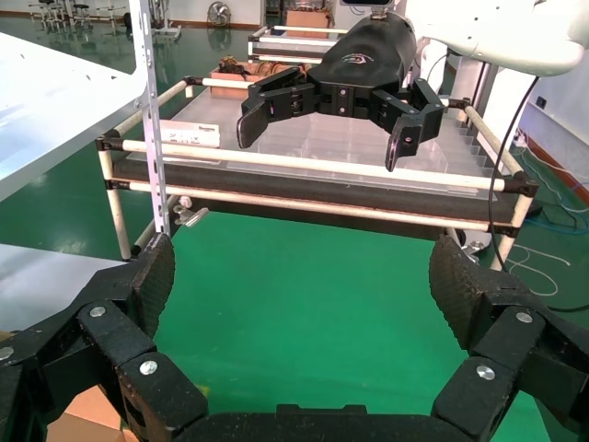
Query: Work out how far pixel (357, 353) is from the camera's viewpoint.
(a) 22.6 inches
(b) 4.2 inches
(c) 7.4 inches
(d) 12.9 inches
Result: (a)
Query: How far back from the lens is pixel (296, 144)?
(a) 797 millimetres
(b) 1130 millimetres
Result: (b)
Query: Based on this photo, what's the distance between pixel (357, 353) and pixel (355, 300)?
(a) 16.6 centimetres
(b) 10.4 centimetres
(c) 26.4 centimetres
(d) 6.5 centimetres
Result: (b)
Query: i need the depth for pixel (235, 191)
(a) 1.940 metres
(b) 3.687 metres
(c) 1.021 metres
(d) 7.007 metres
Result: (c)
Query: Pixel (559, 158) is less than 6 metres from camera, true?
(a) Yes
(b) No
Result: (a)
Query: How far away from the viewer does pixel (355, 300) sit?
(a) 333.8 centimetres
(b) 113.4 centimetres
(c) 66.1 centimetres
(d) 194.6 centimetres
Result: (c)
